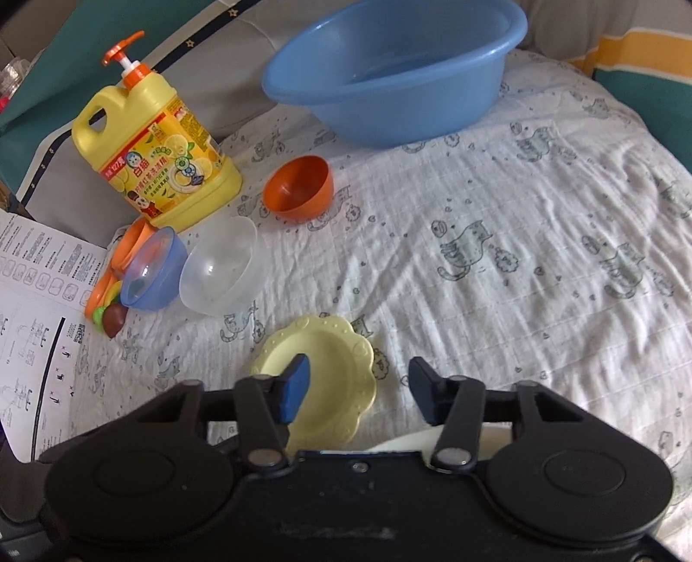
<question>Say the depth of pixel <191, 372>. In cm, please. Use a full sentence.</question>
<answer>The depth of pixel <191, 372> is 25.5 centimetres.</answer>
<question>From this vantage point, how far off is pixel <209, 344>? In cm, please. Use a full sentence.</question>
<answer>The z-distance from the camera to pixel <209, 344> is 26.1 centimetres.</answer>
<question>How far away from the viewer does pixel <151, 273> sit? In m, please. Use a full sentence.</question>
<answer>The estimated depth of pixel <151, 273> from the camera is 0.336 metres.</answer>
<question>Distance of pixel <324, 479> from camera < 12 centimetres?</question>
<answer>Yes.</answer>
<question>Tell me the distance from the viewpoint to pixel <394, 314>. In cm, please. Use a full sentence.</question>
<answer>From where the picture was taken, pixel <394, 314> is about 20.5 centimetres away.</answer>
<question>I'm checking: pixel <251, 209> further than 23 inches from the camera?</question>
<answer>No.</answer>
